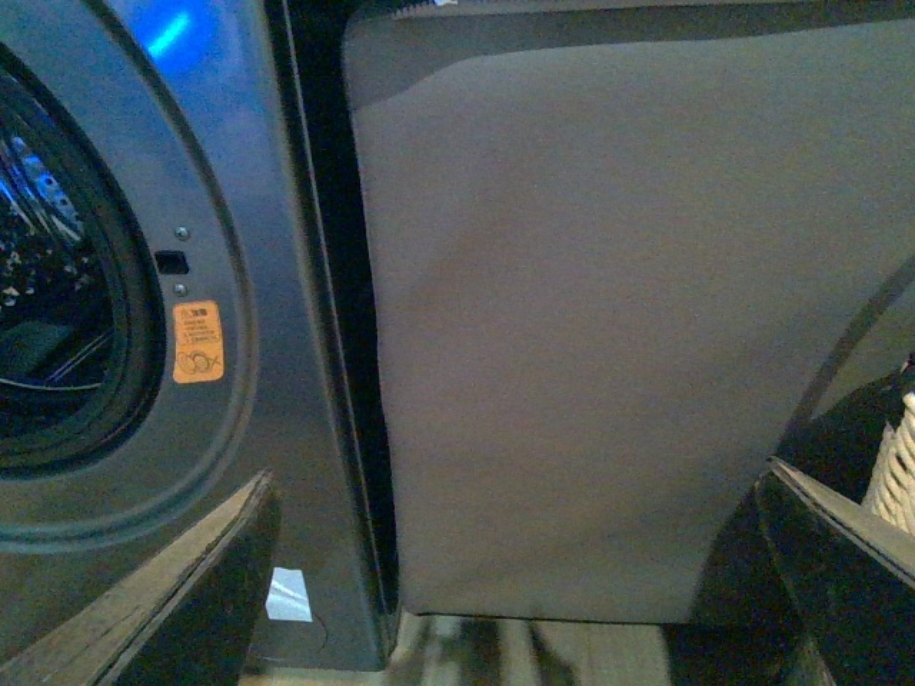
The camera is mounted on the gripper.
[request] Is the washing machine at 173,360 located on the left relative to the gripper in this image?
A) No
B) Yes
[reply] B
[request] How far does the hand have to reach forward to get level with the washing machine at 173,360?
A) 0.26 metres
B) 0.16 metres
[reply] A
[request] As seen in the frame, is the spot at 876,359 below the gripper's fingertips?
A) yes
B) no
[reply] B
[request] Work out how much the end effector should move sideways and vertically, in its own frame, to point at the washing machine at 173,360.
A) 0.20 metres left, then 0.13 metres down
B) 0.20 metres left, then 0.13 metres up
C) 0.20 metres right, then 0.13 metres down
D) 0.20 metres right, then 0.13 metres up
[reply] A
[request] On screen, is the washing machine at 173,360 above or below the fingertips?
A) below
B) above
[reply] B
